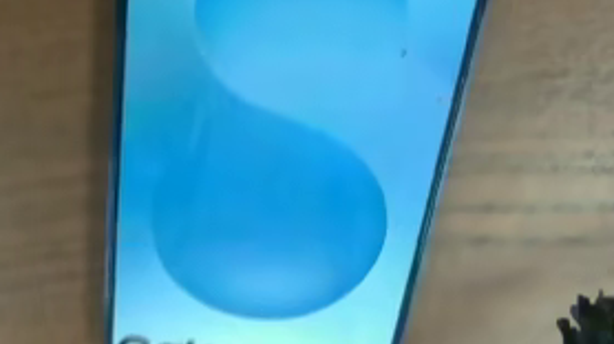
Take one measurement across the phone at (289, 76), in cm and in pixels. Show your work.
Real span ~ 7.4 cm
Endpoints: (119, 57), (461, 96)
Span in the image = sqrt((461 - 119)**2 + (96 - 57)**2) = 344 px
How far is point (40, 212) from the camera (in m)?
0.18
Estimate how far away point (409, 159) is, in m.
0.16
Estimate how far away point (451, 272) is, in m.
0.19
